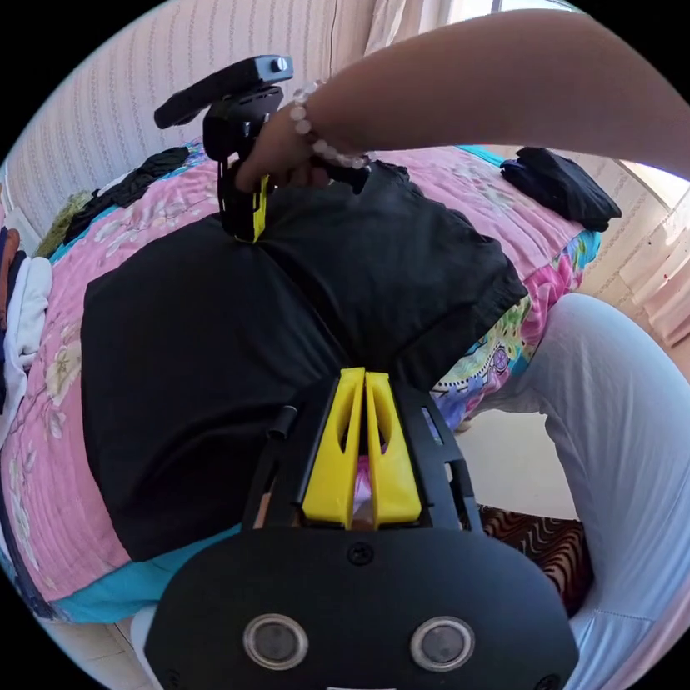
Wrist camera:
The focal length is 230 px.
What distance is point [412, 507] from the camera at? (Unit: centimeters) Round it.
6

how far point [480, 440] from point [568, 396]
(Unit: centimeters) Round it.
65

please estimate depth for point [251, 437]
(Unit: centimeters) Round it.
16

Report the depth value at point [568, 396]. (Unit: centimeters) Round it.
23

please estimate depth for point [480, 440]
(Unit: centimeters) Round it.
76

